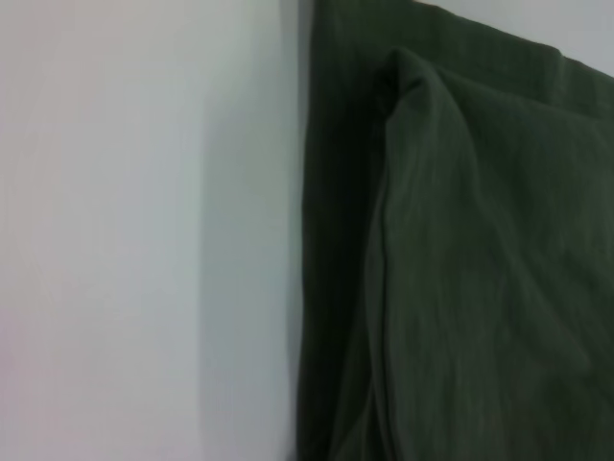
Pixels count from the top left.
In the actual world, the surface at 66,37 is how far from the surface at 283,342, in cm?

11.6 centimetres

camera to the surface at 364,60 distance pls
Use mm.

231 millimetres

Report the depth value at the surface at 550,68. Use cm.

28.0 centimetres

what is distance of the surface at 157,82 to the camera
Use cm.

19.1 centimetres

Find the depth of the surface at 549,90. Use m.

0.280 metres

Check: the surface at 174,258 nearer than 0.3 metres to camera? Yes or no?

yes

